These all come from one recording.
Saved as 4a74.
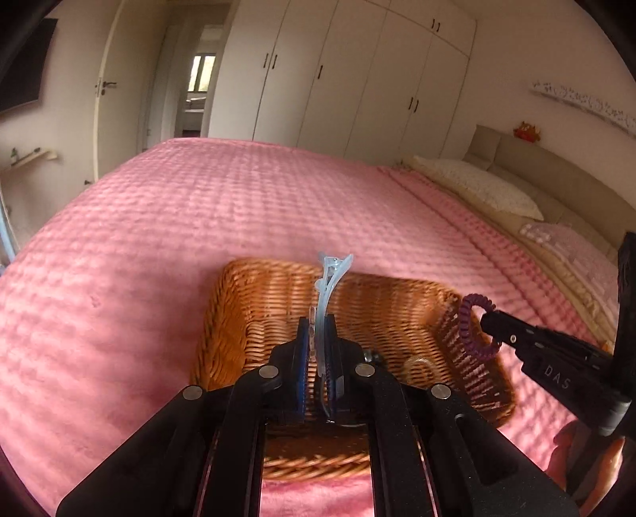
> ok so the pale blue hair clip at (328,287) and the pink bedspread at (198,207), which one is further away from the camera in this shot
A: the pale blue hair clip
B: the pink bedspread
B
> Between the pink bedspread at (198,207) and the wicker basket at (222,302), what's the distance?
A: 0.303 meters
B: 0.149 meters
A
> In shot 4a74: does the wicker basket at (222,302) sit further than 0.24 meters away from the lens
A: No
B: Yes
A
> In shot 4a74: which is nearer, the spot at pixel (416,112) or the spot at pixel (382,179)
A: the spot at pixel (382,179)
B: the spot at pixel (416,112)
A
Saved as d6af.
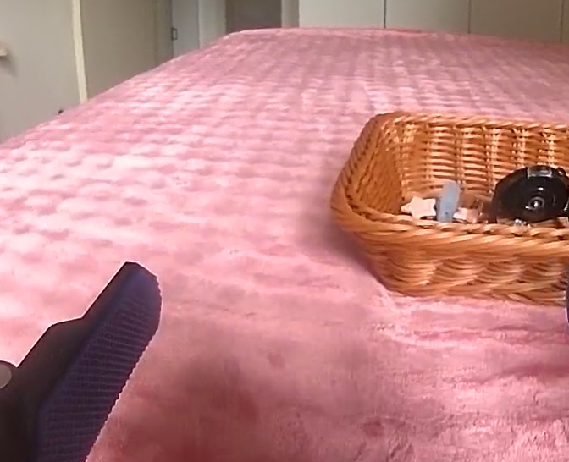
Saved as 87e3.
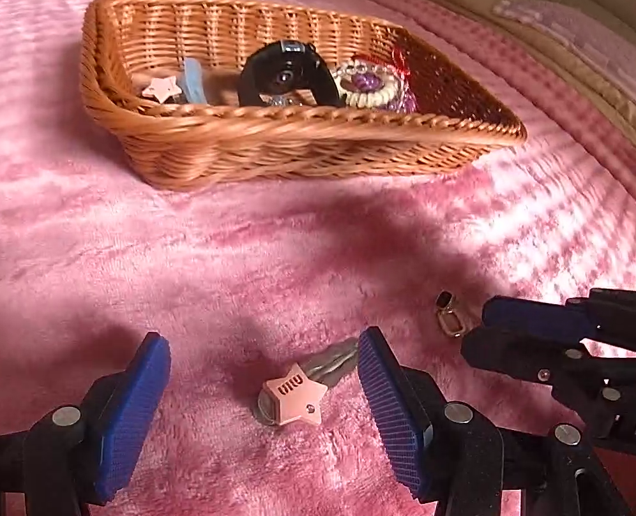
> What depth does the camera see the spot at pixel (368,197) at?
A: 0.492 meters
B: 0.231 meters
B
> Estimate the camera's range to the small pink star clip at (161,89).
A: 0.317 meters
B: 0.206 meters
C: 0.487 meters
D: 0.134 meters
B
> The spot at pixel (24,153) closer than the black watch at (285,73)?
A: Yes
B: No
A
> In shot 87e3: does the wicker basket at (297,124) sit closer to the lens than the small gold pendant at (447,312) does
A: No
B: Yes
B
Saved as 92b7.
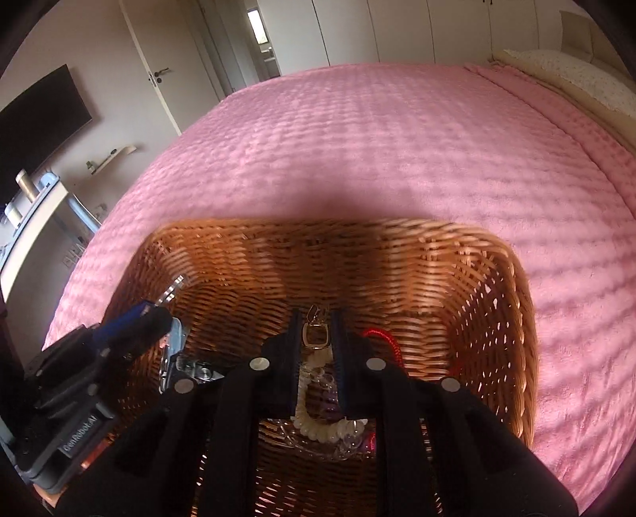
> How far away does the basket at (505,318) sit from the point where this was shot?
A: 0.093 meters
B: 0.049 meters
A
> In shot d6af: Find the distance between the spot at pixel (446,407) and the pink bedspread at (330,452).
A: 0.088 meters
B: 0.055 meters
B
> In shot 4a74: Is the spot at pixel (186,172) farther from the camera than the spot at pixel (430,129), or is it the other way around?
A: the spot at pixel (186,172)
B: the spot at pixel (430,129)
B
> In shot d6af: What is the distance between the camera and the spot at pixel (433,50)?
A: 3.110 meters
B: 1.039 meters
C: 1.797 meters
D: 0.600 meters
B
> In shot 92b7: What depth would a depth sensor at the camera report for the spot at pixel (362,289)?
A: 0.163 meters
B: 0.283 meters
A
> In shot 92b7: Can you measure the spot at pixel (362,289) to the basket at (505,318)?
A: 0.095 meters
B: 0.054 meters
A
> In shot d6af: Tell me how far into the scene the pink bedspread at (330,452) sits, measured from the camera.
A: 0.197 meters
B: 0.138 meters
A
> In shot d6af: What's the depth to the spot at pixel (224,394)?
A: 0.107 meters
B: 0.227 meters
B
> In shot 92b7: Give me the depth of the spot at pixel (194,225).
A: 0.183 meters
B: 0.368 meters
A
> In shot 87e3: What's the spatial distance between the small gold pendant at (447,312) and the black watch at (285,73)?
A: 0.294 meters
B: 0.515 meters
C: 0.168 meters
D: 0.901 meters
C
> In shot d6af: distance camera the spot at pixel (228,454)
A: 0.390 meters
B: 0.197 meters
B
